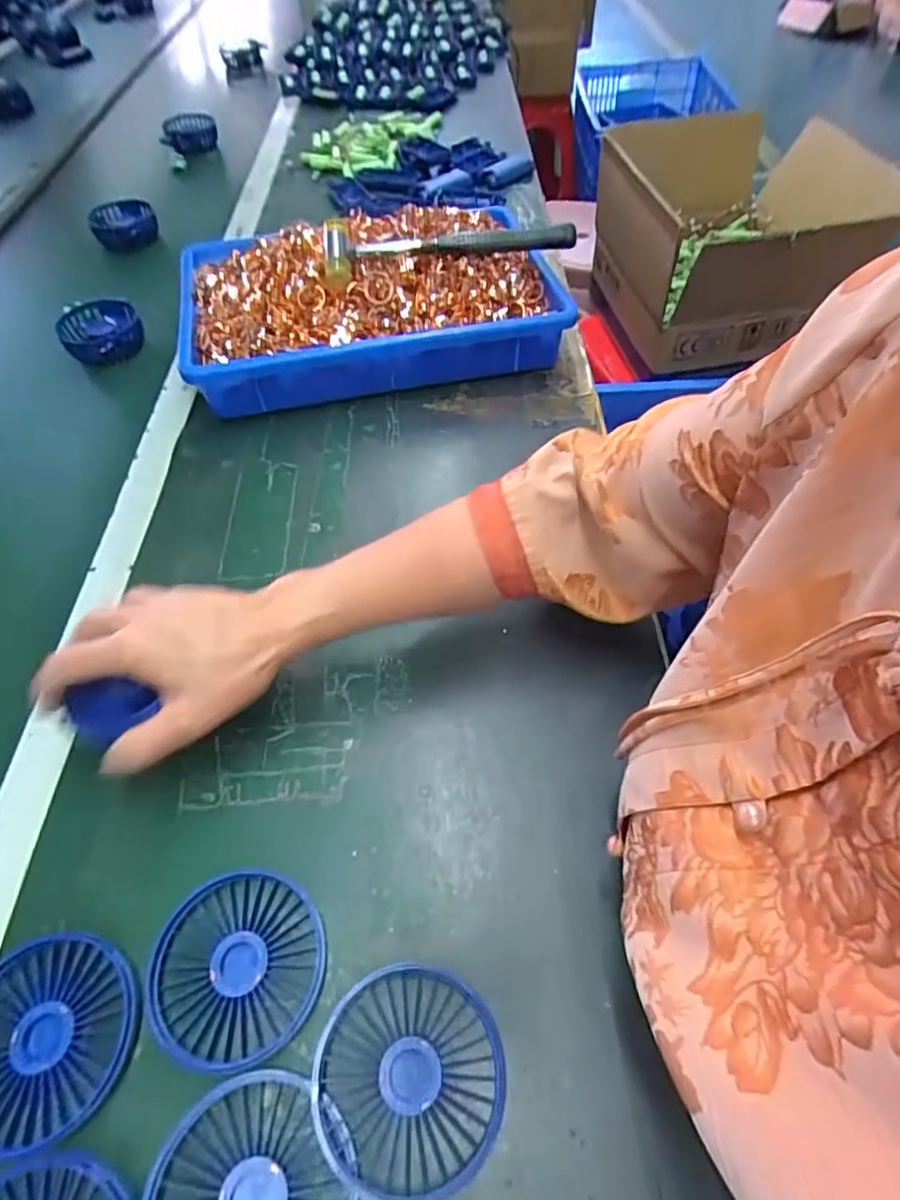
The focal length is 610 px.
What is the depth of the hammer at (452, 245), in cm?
58.9
